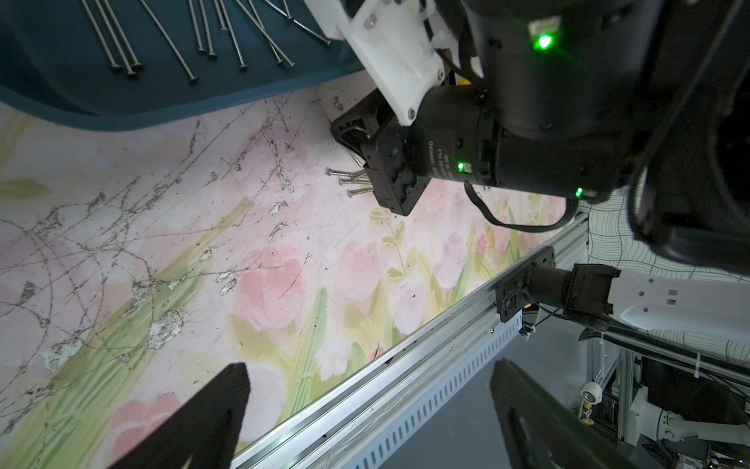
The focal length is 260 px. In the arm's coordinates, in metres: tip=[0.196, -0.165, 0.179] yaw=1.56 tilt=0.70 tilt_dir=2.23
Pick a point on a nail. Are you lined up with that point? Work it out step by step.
Nail: pixel (193, 79)
Where the gripper would land if lowered vertically: (265, 280)
Error right in the image ≈ -0.049 m
Error up in the image ≈ 0.144 m
Image right, in the arm's axes = (cos(yaw), sin(yaw)) = (cos(1.56), sin(1.56)) = (0.011, 1.000)
Image up, in the arm's axes = (-sin(yaw), cos(yaw)) = (-1.000, 0.011)
Move = error right · image right + error up · image up = -0.049 · (0.011, 1.000) + 0.144 · (-1.000, 0.011) = (-0.145, -0.047) m
New position = tip + move = (0.196, -0.165) + (-0.145, -0.047) = (0.051, -0.212) m
Distance to move = √((-0.145)² + (-0.047)²) = 0.152 m
Lined up (within 0.02 m)? 0.152 ≥ 0.02, so no
